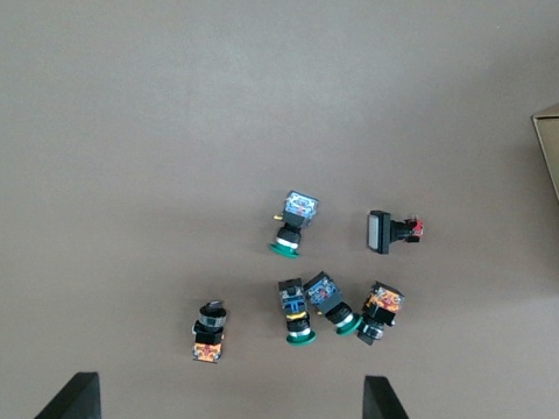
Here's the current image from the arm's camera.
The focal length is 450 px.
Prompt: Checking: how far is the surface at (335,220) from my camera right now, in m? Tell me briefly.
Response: The surface at (335,220) has a depth from the camera of 0.578 meters.

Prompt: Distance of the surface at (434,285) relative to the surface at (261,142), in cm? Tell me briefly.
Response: The Euclidean distance from the surface at (261,142) to the surface at (434,285) measures 29.4 centimeters.

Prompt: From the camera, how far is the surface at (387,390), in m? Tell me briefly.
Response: The distance between the lens and the surface at (387,390) is 0.134 meters.

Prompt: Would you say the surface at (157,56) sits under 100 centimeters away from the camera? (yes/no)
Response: yes

